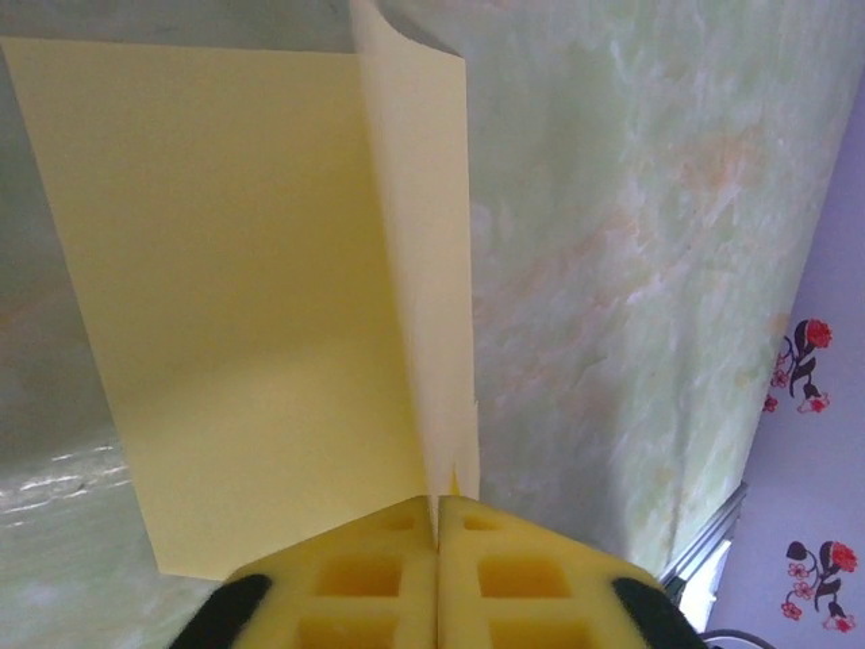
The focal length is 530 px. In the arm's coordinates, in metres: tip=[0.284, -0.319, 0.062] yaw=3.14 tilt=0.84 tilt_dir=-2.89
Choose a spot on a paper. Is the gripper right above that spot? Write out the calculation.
Paper: pixel (208, 175)
Spot straight below the gripper: (298, 406)
Gap right in the image ≈ -0.014 m
Gap up in the image ≈ 0.053 m
Image right, in the arm's axes = (cos(yaw), sin(yaw)) = (cos(3.14), sin(3.14)) = (-1.000, 0.002)
Image up, in the arm's axes = (-sin(yaw), cos(yaw)) = (-0.002, -1.000)
Move = gap right × image right + gap up × image up = -0.014 × (-1.000, 0.002) + 0.053 × (-0.002, -1.000) = (0.014, -0.053) m
Goal = tip + move = (0.284, -0.319) + (0.014, -0.053) = (0.298, -0.372) m
Length of the move = √(0.014² + (-0.053)²) = 0.055 m
Lined up (within 0.02 m)? 0.055 ≥ 0.02, so no
